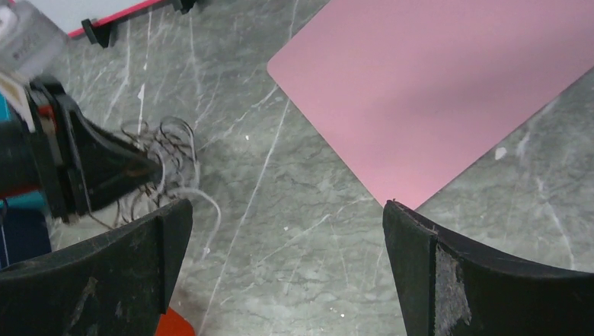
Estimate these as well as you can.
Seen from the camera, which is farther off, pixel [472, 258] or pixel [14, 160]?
Pixel [14, 160]

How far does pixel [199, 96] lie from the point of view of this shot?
39.7 cm

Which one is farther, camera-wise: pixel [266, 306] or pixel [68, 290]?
Pixel [266, 306]

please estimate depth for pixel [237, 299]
34.0 cm

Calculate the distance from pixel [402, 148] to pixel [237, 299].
22.2 cm

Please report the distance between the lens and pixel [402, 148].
29.7 cm

